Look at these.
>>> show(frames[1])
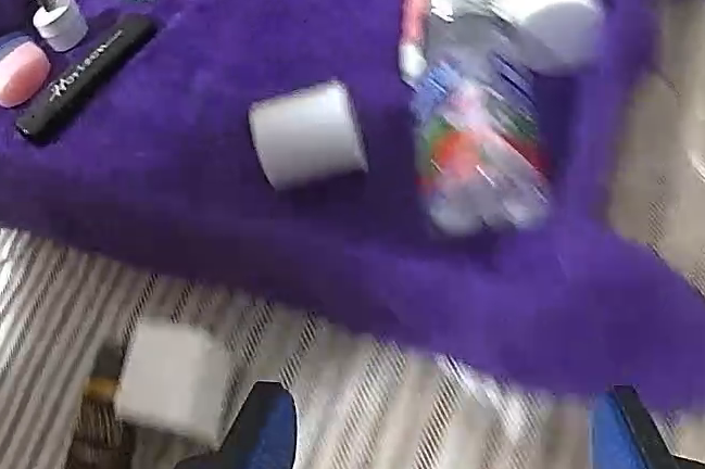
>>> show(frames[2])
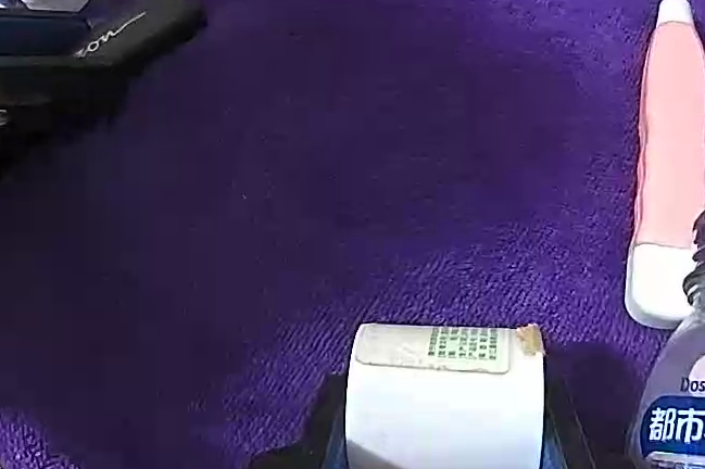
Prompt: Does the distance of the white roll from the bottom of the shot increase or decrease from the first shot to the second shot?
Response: Decrease.

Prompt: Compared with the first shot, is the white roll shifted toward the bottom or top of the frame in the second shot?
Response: Bottom.

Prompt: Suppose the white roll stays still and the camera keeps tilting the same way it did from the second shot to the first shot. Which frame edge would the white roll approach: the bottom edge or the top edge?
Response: The top edge.

